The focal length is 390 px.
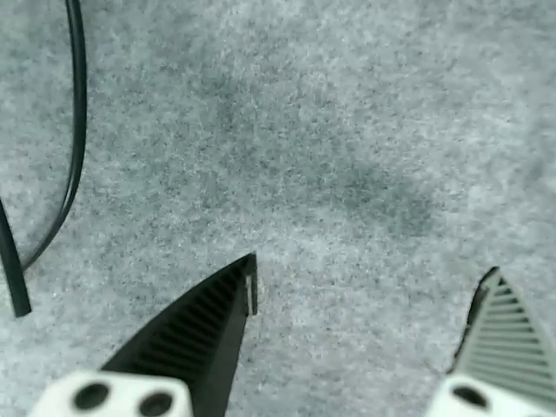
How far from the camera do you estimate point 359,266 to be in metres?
0.138

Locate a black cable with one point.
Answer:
(76, 130)

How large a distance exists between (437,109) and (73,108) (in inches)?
5.02

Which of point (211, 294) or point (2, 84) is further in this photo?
point (2, 84)

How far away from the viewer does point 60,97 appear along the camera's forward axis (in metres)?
0.145

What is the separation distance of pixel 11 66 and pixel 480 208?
175 millimetres

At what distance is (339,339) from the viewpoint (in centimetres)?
14.5

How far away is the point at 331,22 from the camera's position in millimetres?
125

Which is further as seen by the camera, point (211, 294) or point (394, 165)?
point (394, 165)

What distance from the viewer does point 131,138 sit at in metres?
0.143

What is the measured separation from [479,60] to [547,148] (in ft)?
0.113

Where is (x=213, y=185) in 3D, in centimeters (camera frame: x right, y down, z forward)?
(-2.3, -0.9, 14.2)

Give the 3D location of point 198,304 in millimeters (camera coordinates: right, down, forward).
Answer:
(-21, 25, 103)

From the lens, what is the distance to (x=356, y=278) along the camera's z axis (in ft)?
0.458

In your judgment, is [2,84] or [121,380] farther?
[2,84]

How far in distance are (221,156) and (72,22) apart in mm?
69

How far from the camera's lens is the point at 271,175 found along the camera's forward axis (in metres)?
0.137

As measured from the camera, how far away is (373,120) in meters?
0.128
